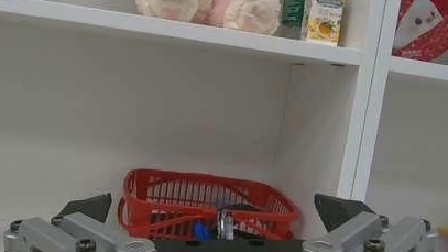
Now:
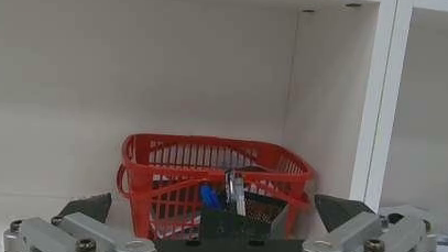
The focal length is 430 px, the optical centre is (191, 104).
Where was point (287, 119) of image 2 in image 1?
[277, 161]
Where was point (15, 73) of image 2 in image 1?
[29, 108]
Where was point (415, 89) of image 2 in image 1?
[397, 137]
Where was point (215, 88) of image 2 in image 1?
[211, 129]
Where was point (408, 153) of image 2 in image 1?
[390, 197]
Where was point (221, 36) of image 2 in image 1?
[219, 82]
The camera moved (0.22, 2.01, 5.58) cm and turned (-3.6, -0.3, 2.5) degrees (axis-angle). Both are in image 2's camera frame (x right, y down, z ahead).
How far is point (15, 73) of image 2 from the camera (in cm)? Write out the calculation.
Match in image 1: (29, 108)
Lens distortion: small
Without the rotation = (29, 108) rotated by (3.6, 0.3, -2.5) degrees = (31, 88)
Shift in x = 31 - 15 = 16 px
Pixels from centre = 31 - 191 = -160 px
Depth = (focal length * move right - pixels from centre * move ahead) / shift = (430 * 0.22 - (-160) * 5.58) / 16 = (94.6 - (-892.8)) / 16 = 987.4 / 16 = 61.7 cm
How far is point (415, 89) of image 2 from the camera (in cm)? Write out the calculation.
Match in image 1: (397, 137)
Lens distortion: small
Without the rotation = (397, 137) rotated by (3.6, 0.3, -2.5) degrees = (400, 101)
Shift in x = 400 - 415 = -15 px
Pixels from centre = 400 - 191 = 209 px
Depth = (focal length * move right - pixels from centre * move ahead) / shift = (430 * 0.22 - 209 * 5.58) / (-15) = (94.6 - 1166.22) / (-15) = -1071.62 / (-15) = 71.4 cm
